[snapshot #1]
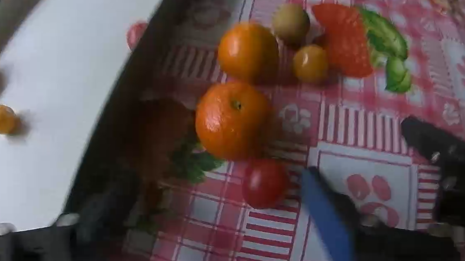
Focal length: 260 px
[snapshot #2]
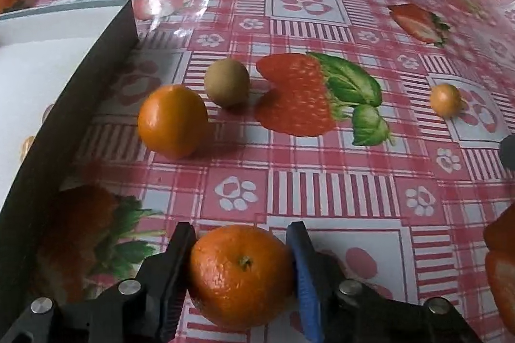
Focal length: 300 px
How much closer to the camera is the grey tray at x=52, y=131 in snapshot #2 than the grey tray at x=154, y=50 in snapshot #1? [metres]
0.029 m
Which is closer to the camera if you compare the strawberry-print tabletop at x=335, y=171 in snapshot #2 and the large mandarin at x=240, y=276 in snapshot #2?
the large mandarin
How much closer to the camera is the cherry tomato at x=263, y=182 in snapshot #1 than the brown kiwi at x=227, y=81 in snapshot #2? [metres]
0.048 m
